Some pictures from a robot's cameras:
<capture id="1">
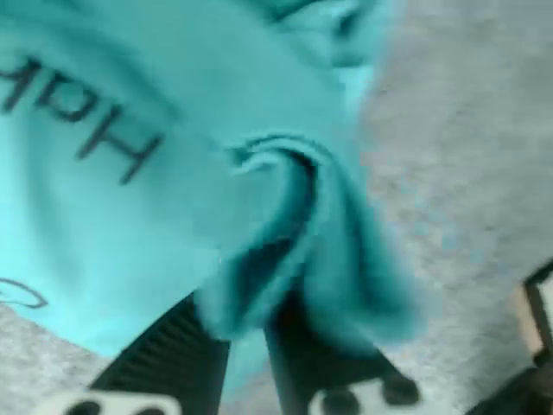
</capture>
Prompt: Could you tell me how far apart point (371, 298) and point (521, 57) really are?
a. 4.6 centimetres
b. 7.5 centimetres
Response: b

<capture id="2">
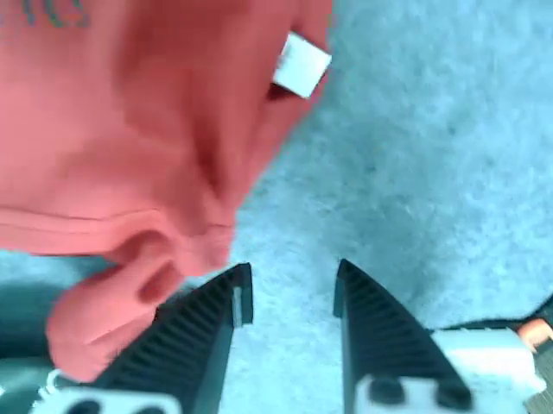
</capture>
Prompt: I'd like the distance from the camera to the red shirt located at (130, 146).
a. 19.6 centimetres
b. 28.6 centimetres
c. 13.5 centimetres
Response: c

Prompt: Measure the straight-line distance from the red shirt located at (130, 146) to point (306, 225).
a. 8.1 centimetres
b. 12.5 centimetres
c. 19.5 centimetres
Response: a

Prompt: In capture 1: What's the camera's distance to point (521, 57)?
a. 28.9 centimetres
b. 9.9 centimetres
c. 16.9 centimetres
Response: b

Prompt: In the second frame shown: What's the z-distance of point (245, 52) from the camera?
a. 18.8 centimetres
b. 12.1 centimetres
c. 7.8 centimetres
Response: b

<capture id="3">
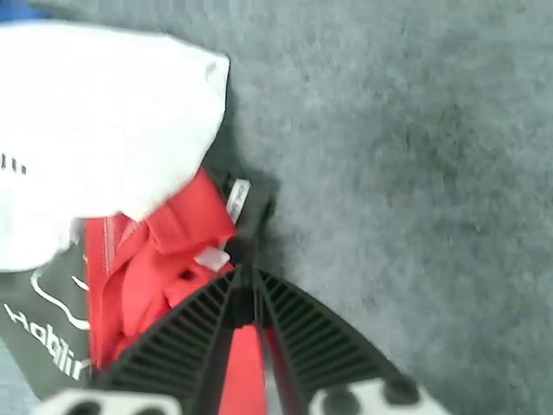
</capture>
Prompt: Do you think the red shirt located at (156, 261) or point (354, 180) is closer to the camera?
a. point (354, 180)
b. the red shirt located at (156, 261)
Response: b

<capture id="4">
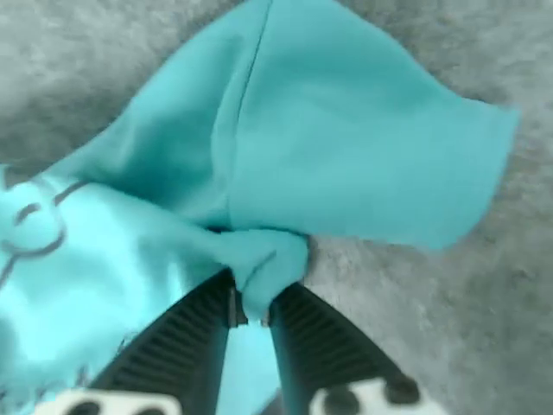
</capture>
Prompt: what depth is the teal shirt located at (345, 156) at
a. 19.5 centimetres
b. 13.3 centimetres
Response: b

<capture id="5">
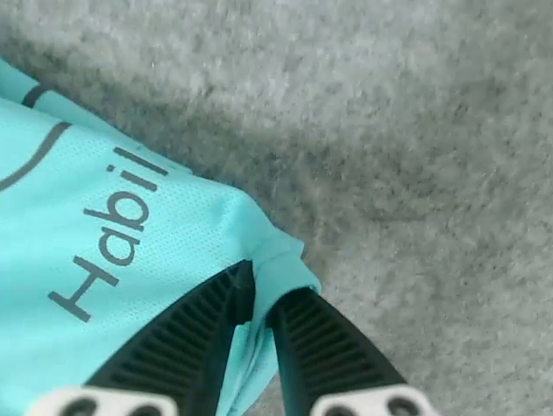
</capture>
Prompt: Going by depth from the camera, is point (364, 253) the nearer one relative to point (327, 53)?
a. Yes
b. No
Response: b

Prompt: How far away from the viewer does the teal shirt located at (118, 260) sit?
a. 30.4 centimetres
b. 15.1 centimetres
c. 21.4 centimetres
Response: b

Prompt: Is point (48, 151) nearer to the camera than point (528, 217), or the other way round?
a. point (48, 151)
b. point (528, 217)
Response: a

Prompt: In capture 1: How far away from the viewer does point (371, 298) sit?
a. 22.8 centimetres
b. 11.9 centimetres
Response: b

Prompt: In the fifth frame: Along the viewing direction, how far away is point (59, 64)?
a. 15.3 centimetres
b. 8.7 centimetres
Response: a

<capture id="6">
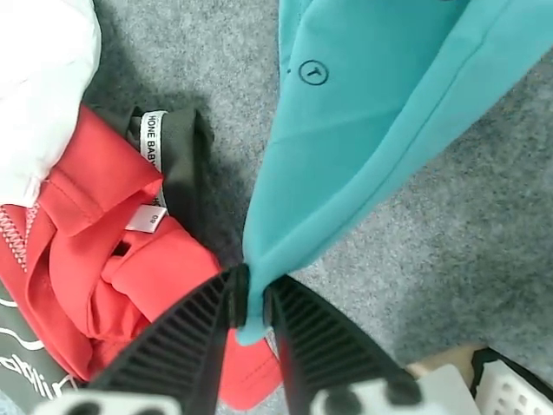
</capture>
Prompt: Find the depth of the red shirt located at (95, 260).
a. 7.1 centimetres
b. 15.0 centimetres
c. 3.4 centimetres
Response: b

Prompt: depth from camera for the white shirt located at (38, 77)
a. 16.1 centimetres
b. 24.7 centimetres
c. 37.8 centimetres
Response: a

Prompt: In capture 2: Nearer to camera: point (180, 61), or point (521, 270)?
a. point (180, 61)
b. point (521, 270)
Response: a

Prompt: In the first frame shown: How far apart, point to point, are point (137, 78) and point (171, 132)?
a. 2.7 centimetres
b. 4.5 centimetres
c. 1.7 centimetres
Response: c

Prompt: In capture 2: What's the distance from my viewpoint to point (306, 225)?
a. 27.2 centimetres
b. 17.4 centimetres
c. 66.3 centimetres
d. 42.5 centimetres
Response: b

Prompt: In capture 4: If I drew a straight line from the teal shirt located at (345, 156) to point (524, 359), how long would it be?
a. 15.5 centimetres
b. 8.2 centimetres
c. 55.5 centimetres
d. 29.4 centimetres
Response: a

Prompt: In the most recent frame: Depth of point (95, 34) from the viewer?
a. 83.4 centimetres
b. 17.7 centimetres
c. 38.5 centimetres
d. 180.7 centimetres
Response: b

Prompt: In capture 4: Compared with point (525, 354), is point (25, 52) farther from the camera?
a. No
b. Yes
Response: a

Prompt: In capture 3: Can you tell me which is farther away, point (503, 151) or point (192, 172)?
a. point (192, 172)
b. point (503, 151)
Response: b

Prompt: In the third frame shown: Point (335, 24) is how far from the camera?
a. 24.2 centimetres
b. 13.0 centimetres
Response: a

